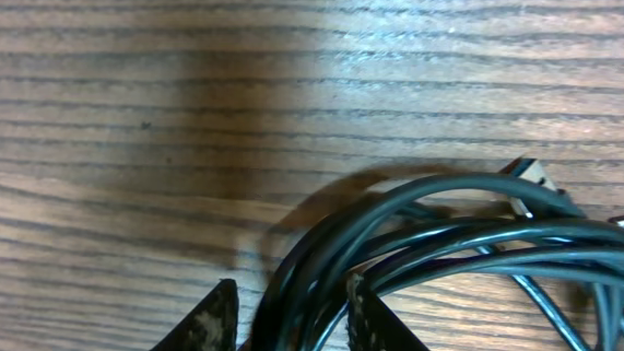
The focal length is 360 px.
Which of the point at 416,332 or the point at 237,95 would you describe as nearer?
the point at 237,95

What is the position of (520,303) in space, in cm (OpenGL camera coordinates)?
(7.0, -4.3, -12.0)

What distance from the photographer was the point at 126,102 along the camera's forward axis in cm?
9.2

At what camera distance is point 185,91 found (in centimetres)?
9.3

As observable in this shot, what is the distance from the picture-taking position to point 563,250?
0.101 metres

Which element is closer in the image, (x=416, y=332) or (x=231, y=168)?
(x=231, y=168)

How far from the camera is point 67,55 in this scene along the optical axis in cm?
8.8

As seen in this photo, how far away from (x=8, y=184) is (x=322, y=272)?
9.1 centimetres

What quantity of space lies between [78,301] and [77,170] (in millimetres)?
42

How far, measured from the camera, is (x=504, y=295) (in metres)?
0.119

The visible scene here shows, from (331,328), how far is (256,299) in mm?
25

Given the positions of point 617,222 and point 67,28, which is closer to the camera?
point 67,28

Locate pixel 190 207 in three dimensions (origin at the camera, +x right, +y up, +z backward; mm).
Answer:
(-35, -9, -101)

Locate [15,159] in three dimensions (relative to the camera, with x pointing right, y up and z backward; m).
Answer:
(-0.081, 0.004, -0.093)

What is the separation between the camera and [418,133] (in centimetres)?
10.2

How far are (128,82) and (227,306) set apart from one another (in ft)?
0.206

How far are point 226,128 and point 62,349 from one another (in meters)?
0.090

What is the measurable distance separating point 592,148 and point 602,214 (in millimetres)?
23

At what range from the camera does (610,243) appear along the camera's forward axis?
0.332 ft

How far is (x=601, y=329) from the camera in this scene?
116 millimetres

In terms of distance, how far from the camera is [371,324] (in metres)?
0.072
